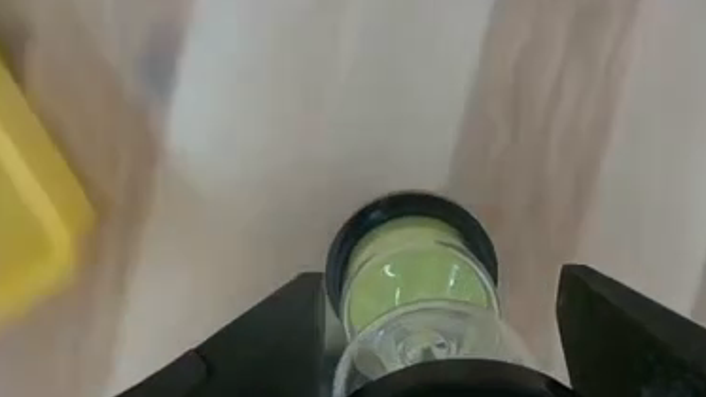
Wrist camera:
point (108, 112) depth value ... 19 cm
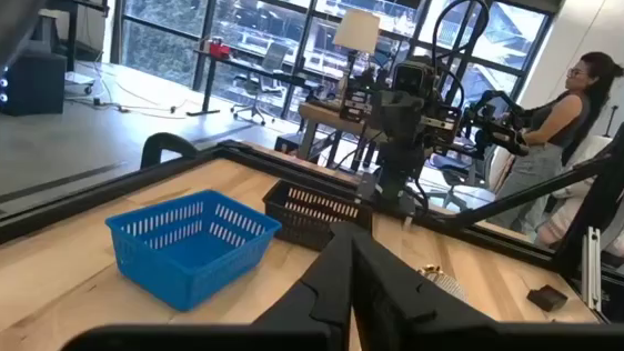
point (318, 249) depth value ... 50 cm
